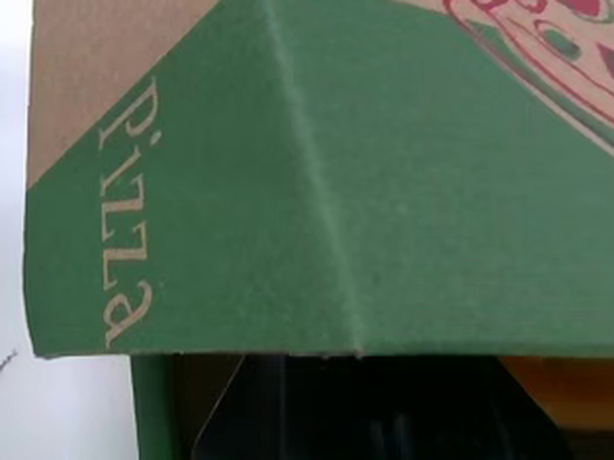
### Which object has the greater depth, the surface at <300, 169> or the surface at <515, 49>?
the surface at <515, 49>

### The surface at <515, 49> is how far from the surface at <538, 183>?
2.3 cm

### Guess how far the surface at <476, 329> is from the lens.
5.6 cm

### Depth reading at the surface at <556, 247>?
6.7 cm

### In this photo, does the surface at <538, 183> lie less than 20 cm from the point the shot was taken from? (Y/N)
Y

### What's the depth of the surface at <128, 200> in this frame?
7.8 cm

